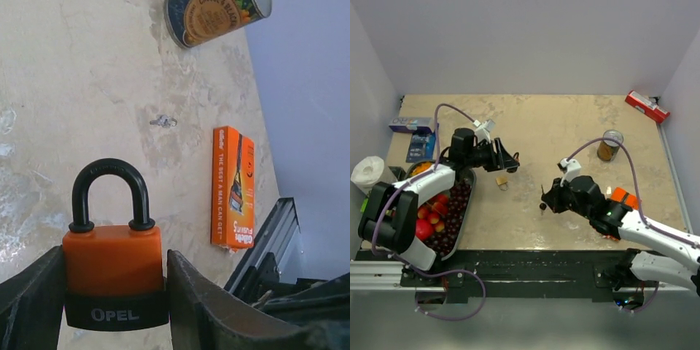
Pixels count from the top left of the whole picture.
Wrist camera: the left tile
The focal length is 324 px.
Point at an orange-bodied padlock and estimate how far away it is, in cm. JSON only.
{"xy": [113, 259], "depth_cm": 13.1}
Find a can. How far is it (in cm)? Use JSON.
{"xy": [216, 16], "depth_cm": 37.3}
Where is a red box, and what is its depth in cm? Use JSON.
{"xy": [233, 187], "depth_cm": 48.2}
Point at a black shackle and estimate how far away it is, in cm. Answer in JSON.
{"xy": [110, 192], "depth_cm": 32.3}
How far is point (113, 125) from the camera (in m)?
0.330
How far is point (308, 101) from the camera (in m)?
0.637
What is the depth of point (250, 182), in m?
0.530
